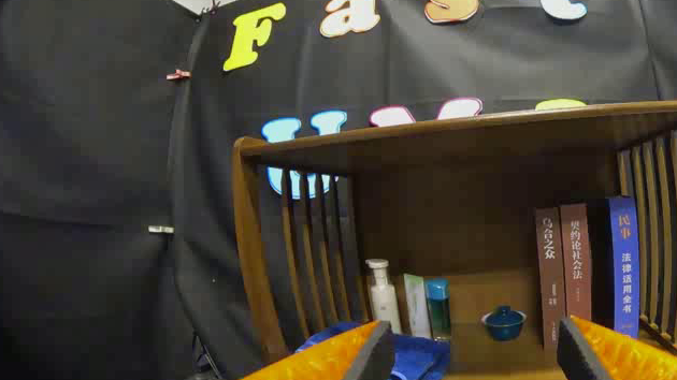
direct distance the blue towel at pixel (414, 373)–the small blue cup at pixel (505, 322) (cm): 21.3
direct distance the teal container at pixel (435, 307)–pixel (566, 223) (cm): 26.9
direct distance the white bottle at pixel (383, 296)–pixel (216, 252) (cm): 87.2
